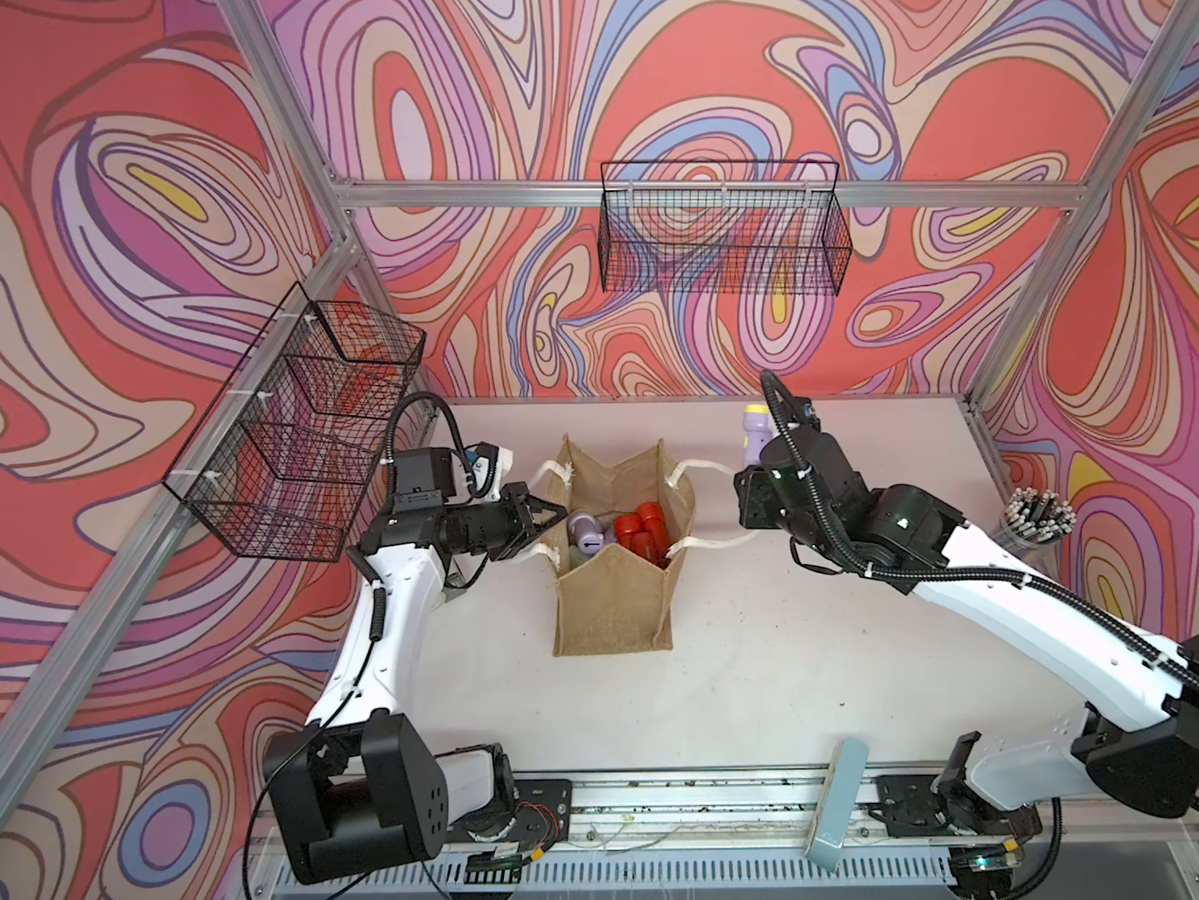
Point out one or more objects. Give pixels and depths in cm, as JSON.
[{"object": "burlap tote bag", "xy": [622, 601], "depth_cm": 81.3}, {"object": "grey blue bar", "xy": [851, 753], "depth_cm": 77.3}, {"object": "small green white device", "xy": [445, 594], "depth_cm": 91.5}, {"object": "cup of pens", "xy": [1037, 515], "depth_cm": 86.4}]
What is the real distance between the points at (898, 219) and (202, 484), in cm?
104.9
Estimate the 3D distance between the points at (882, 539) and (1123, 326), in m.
0.675
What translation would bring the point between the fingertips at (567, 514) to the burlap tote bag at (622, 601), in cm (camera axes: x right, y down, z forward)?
7.3, 12.7, 2.4
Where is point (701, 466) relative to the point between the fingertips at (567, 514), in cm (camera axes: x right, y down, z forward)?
18.5, -6.5, 3.6
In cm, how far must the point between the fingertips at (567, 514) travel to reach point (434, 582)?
25.2
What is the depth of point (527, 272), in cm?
103.2
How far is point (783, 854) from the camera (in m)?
0.724
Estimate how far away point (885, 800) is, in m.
0.753
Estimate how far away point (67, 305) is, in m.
0.529
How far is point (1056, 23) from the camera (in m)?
0.766
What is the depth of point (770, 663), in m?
0.883
